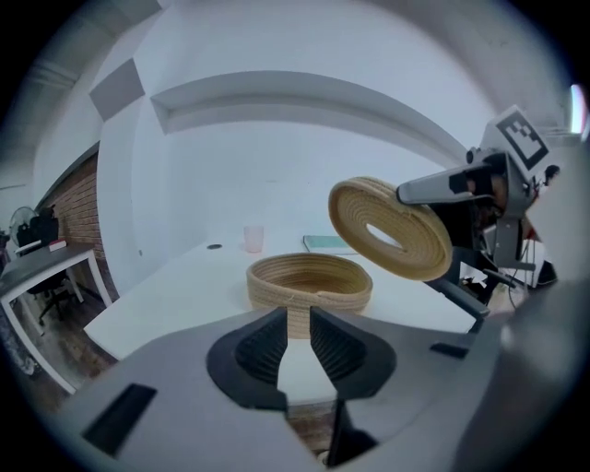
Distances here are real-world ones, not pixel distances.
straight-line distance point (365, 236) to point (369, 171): 55.3 cm
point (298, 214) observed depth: 63.6 cm
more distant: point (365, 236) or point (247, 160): point (247, 160)
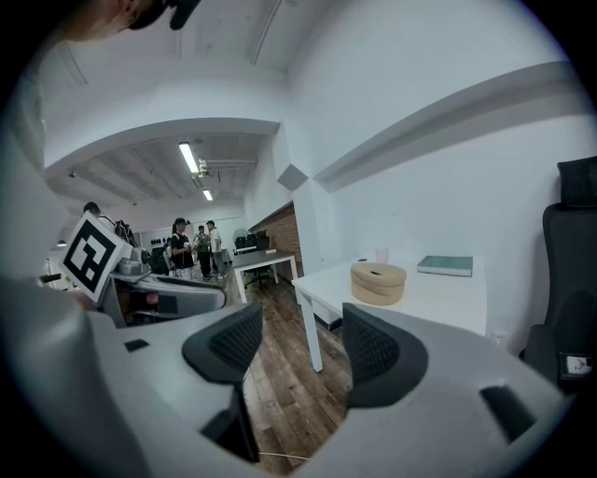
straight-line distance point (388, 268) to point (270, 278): 302.3 cm
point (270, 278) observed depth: 315.8 cm
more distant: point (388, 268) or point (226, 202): point (226, 202)
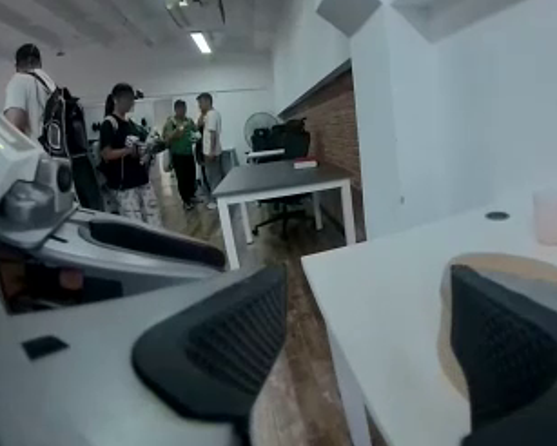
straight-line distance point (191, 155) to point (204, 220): 112.4 cm
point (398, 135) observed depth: 83.4 cm
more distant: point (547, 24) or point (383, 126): point (383, 126)
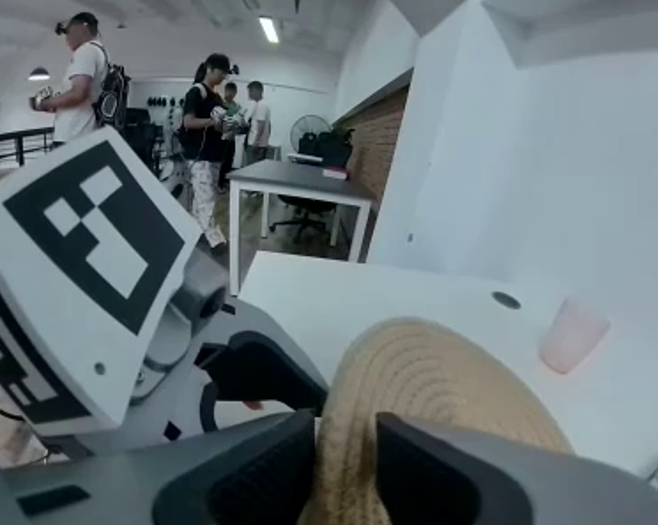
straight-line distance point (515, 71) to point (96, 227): 93.8 cm
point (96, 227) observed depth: 6.7 cm
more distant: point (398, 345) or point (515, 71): point (515, 71)
